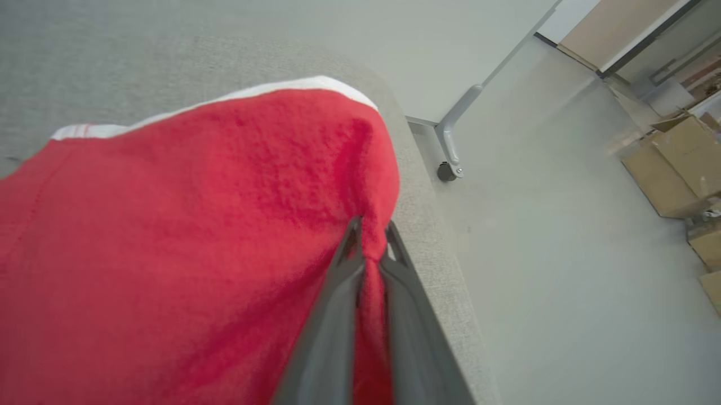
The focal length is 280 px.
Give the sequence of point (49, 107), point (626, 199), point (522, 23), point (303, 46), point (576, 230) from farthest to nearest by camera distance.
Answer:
point (626, 199), point (576, 230), point (522, 23), point (303, 46), point (49, 107)

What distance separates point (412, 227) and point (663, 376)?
1.364 meters

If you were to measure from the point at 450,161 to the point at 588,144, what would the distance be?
1.431 metres

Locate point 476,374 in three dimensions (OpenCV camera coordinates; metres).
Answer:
(0.083, 0.124, 0.194)

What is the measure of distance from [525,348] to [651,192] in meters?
1.690

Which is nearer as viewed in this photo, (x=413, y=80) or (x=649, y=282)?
(x=413, y=80)

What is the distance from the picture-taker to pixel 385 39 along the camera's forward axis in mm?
616

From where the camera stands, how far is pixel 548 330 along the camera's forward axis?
82.8cm

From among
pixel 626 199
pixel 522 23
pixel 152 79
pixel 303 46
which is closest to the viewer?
pixel 152 79

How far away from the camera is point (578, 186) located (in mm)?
1381

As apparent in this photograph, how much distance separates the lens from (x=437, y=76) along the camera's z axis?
0.733 metres

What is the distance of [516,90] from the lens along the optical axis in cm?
165.6

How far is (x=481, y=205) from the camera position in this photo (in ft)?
3.265

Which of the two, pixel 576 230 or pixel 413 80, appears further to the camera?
pixel 576 230

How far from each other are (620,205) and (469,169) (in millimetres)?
1090

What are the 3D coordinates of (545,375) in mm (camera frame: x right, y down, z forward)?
(497, 468, 721)

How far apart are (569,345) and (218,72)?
3.665 ft

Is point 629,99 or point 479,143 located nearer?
point 479,143

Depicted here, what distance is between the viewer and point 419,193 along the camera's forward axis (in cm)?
27.1

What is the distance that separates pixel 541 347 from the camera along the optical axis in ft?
2.576

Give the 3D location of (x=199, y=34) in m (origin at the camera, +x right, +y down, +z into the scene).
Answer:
(-0.137, -0.143, 0.233)

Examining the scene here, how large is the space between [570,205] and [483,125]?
53.8 centimetres

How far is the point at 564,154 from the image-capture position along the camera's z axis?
150.0 cm
